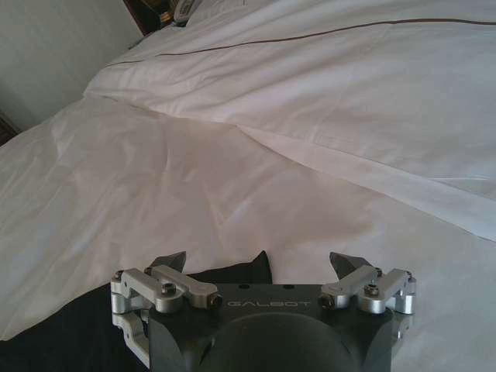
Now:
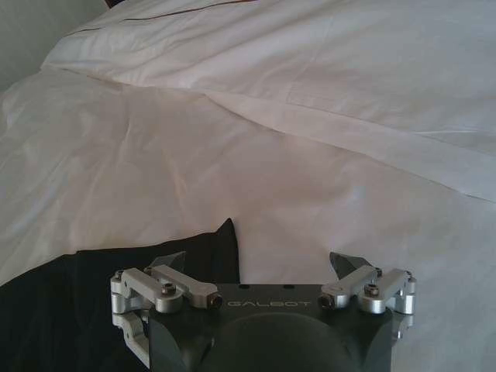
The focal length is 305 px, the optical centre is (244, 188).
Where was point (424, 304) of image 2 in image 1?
[440, 338]
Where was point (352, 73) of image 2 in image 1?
[373, 118]
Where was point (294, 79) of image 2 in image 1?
[320, 121]
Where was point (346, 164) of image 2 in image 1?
[369, 203]
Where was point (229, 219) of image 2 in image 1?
[263, 251]
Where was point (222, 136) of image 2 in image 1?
[254, 169]
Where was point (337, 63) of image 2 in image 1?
[360, 108]
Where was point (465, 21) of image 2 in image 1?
[478, 73]
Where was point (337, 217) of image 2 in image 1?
[361, 253]
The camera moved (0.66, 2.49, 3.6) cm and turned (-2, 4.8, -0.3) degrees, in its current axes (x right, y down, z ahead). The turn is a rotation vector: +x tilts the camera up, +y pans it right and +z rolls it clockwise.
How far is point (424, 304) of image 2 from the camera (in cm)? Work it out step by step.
Match in image 1: (440, 338)
Lens distortion: small
Corrected for the turn = (440, 338) rotated by (2, -4.8, 0.3) degrees = (402, 319)
Parallax in x = 402 − 424 = -22 px
Pixels from centre = 402 − 244 = 158 px
Depth = (focal length × move right − pixels from centre × move ahead) / parallax = (305 × 0.66 − 158 × 3.6) / (-22) = (201.3 − 568.8) / (-22) = -367.5 / (-22) = 16.7 cm
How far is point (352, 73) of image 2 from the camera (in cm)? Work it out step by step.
Match in image 1: (373, 118)
Lens distortion: small
Corrected for the turn = (373, 118) rotated by (2, -4.8, 0.3) degrees = (345, 110)
Parallax in y = 110 − 73 = 37 px
Pixels from centre = 110 − 188 = -78 px
Depth = (focal length × move down − pixels from centre × move ahead) / parallax = (305 × 2.49 − (-78) × 3.6) / 37 = (759.45 − (-280.8)) / 37 = 1040.25 / 37 = 28.1 cm
